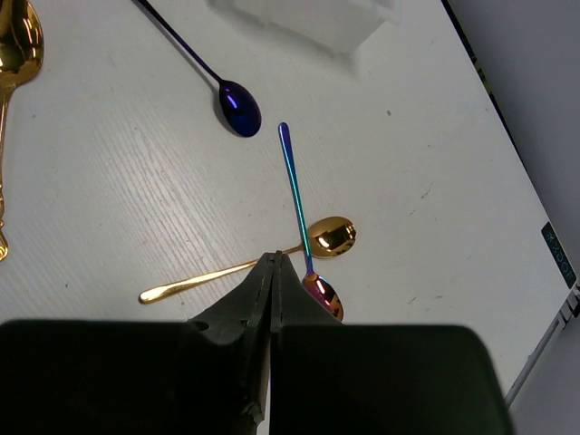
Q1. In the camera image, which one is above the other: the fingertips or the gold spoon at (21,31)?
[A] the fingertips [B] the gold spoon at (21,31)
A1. [B]

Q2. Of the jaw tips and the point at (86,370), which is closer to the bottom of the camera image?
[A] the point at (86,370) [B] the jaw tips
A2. [A]

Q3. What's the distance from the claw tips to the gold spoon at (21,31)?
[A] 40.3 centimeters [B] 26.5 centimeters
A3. [B]

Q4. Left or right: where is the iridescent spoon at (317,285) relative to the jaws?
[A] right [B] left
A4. [A]

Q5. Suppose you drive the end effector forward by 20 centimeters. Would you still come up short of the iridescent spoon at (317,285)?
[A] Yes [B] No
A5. [B]

